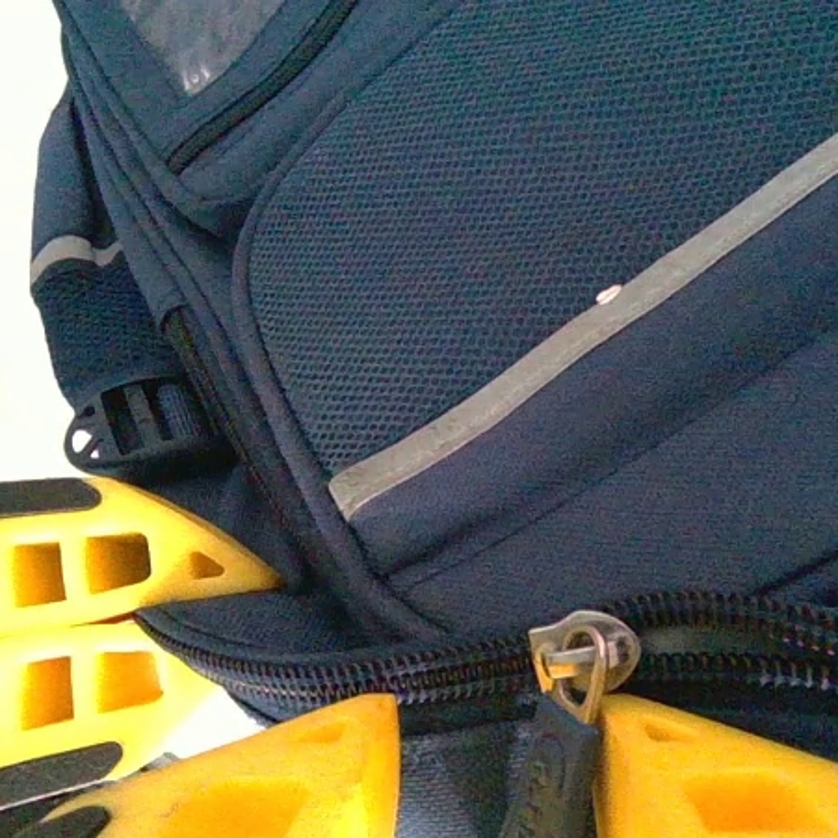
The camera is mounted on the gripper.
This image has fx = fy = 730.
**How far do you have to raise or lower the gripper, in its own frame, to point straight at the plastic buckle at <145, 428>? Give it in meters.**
It's 0.002 metres up.

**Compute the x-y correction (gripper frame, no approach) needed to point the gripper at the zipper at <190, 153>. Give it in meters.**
The gripper should go 0.075 metres to the left and 0.061 metres up.

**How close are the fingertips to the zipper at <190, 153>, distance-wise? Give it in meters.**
0.160 metres away.

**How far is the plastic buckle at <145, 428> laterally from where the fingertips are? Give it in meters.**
Should be 0.083 metres to the left.

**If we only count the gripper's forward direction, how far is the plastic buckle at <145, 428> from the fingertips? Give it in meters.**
Approx. 0.091 metres.

